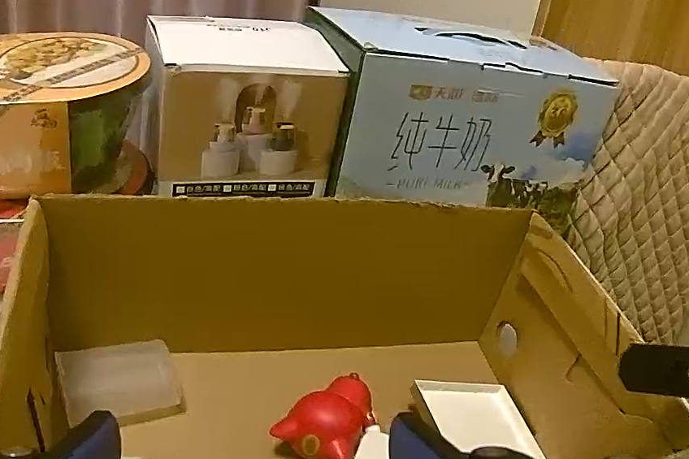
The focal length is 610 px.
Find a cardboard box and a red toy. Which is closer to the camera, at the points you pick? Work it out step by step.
Cardboard box: pixel (458, 114), depth ≈ 43.8 cm
Red toy: pixel (327, 422), depth ≈ 33.8 cm
Depths: 33.8 < 43.8
Closer: red toy
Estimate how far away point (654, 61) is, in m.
0.615
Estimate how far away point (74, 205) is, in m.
0.328
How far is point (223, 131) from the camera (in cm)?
40.9
